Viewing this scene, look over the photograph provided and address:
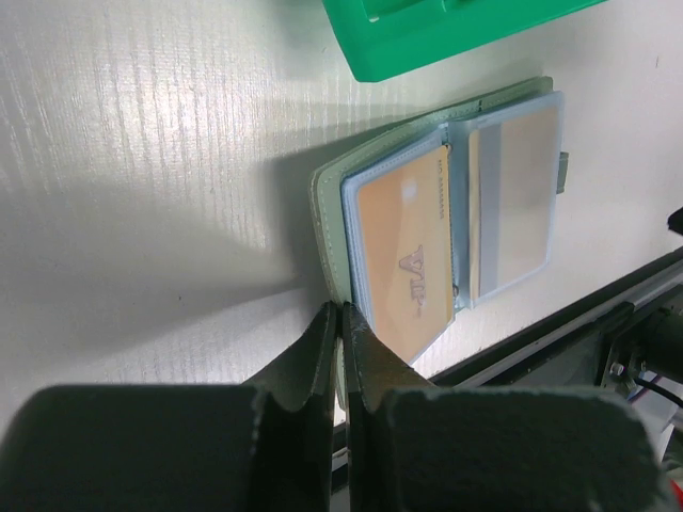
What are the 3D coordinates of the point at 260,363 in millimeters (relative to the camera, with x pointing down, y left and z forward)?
(37, 31, 155)

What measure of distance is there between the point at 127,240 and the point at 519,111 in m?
0.164

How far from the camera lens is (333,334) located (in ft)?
0.368

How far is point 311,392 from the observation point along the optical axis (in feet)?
0.237

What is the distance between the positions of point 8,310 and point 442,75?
6.33 inches

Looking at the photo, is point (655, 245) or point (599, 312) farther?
point (655, 245)

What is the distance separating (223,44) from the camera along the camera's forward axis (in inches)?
4.44

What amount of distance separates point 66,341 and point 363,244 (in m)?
0.093

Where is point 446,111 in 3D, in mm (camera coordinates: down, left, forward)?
(-61, -41, 168)

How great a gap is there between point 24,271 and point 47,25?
0.187ft

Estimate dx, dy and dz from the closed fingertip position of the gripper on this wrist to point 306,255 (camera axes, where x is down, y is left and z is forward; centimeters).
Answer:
(-2.0, 1.2, 0.3)

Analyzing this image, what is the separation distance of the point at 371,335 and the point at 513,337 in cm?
19.9

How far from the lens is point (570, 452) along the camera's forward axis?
0.099 feet

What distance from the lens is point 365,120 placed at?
0.149m

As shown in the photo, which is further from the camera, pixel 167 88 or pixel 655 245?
pixel 655 245

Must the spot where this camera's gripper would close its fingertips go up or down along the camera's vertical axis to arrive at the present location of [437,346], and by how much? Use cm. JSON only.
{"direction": "down", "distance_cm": 2.7}

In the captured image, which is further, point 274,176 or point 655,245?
point 655,245

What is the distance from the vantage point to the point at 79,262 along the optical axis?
0.356 feet

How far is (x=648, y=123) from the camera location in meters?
0.291

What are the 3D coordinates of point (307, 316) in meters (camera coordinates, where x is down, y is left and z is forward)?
(0.021, 0.014, 0.161)

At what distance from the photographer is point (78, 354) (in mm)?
115

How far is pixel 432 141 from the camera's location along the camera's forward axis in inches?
6.35

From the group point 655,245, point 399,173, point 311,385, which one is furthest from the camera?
point 655,245

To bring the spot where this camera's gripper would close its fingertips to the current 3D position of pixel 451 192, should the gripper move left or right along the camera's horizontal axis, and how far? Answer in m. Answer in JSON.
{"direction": "right", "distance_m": 0.048}

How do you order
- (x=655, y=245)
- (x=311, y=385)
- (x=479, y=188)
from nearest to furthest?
(x=311, y=385) < (x=479, y=188) < (x=655, y=245)

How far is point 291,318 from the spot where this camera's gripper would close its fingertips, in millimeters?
20

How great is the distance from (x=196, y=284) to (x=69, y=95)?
2.34 inches
